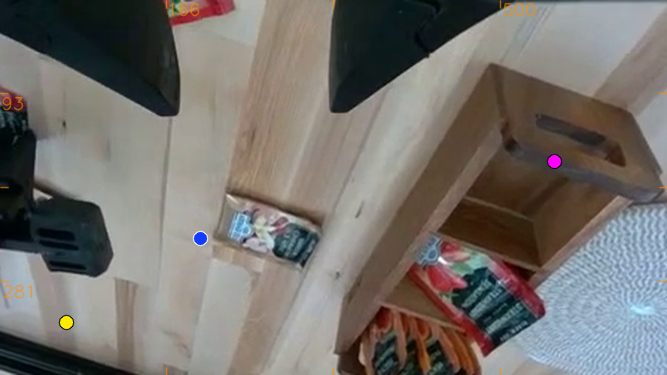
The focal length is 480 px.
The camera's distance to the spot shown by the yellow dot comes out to 549 millimeters.
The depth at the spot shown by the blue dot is 393 millimeters.
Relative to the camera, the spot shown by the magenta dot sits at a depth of 216 millimeters.
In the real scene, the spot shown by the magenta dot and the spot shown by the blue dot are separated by 277 millimeters, point to point.
